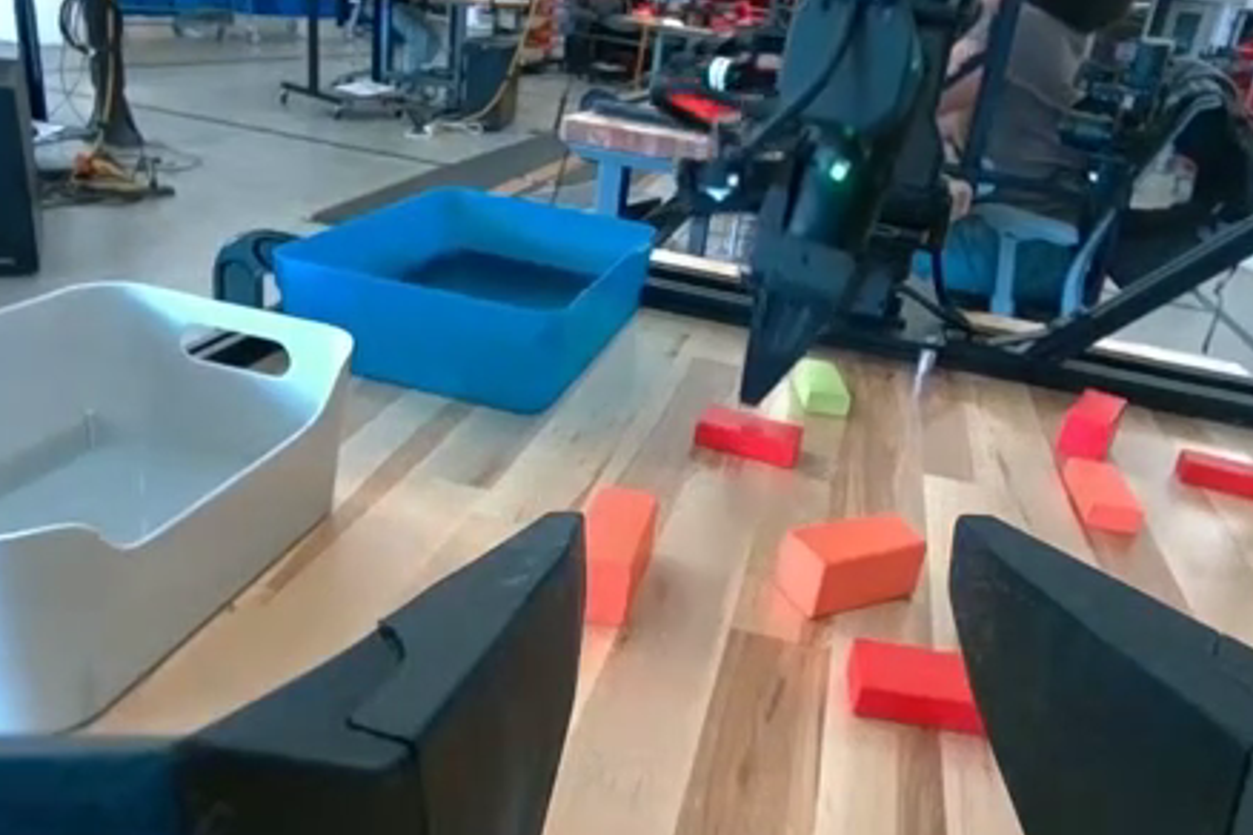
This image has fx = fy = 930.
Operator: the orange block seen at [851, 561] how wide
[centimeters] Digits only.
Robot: 3.9
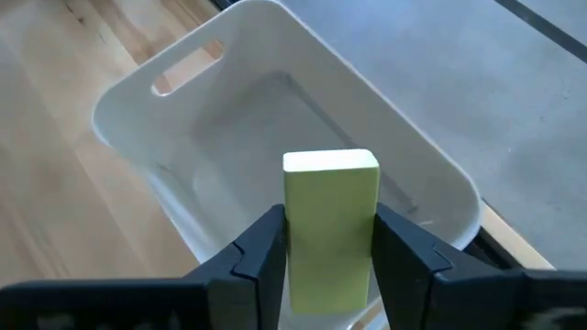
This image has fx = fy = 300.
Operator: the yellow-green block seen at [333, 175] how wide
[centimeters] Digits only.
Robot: 2.7
